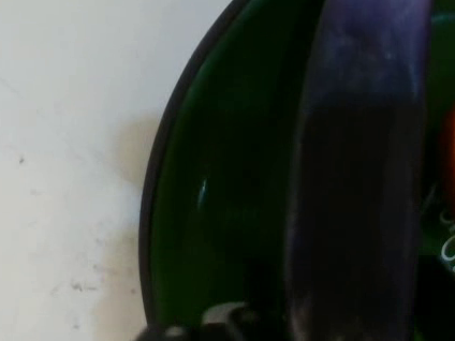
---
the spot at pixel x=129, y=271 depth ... 0.237 m
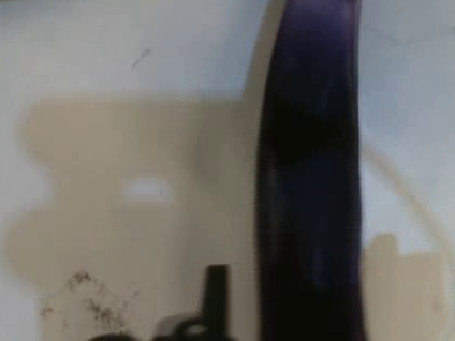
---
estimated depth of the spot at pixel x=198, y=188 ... 0.245 m
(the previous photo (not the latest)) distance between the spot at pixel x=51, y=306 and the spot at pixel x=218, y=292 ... 0.067 m
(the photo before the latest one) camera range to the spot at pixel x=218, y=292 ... 0.222 m
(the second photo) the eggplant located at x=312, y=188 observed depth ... 0.231 m
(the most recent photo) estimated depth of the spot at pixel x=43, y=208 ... 0.245 m
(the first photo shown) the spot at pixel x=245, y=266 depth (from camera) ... 0.224 m
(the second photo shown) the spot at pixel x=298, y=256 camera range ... 0.231 m
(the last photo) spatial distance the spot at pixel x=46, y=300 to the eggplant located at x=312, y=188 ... 0.108 m
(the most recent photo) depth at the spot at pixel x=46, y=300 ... 0.244 m
